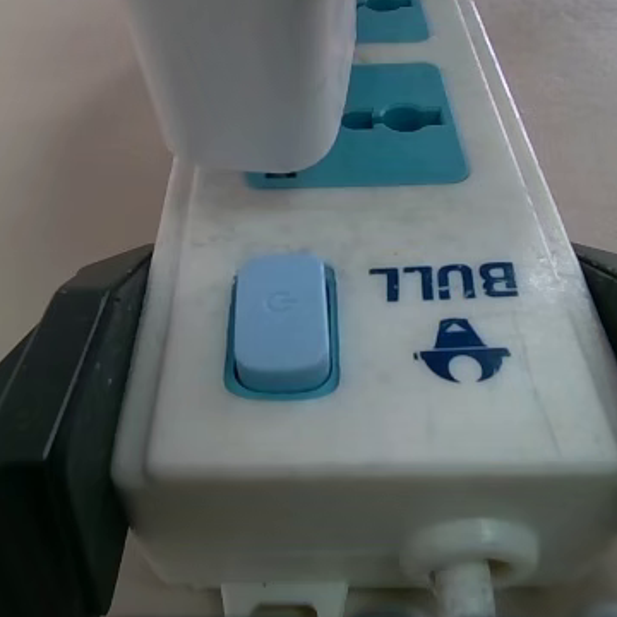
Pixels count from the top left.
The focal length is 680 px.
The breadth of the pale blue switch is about 0.4 inches.
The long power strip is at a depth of 2.8 inches.
